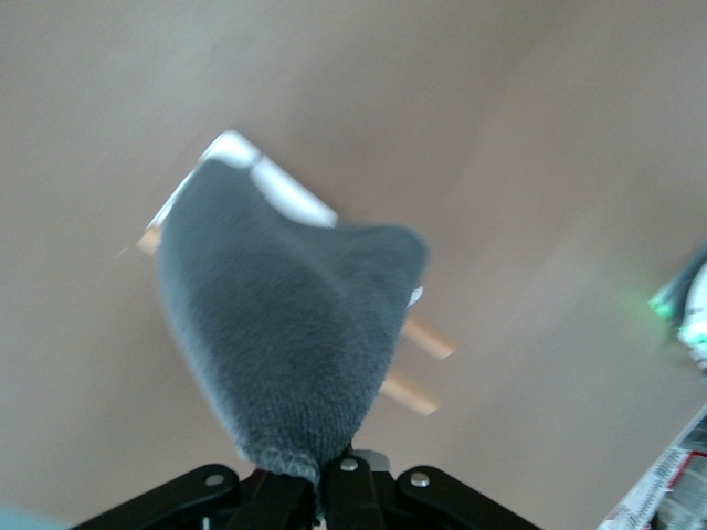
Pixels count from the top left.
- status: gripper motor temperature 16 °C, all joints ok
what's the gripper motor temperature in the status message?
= the gripper motor is at 16 °C.
- how far is the towel located at (x=293, y=331) from the spot at pixel (x=629, y=168) in real life
(in m) Round it. Number only.
= 0.49
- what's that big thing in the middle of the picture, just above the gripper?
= it's a fuzzy grey-blue cloth.
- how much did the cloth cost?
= can't tell from the photo
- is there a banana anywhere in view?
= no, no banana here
